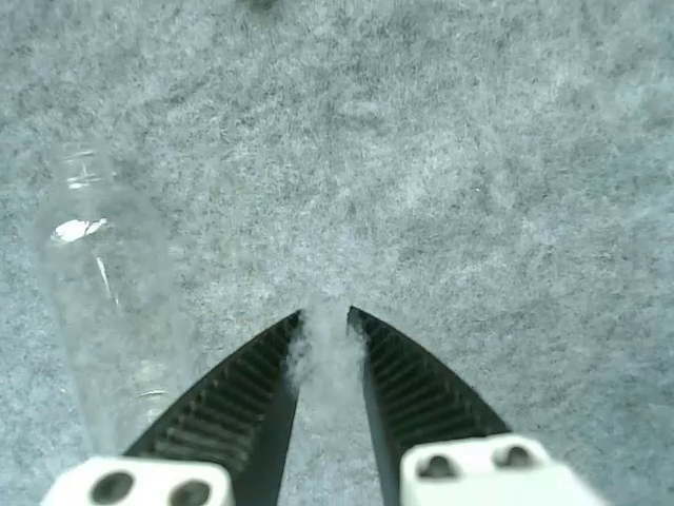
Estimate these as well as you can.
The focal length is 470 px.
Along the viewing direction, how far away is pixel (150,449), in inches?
It's 3.2 inches away.
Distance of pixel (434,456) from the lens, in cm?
Close to 7.6 centimetres.
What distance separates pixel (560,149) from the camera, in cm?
Estimated at 17.1 centimetres.
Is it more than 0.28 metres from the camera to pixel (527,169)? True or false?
False.
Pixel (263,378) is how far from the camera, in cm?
Approximately 10.5 centimetres.
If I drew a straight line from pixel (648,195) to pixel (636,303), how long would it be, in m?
It's about 0.042 metres.
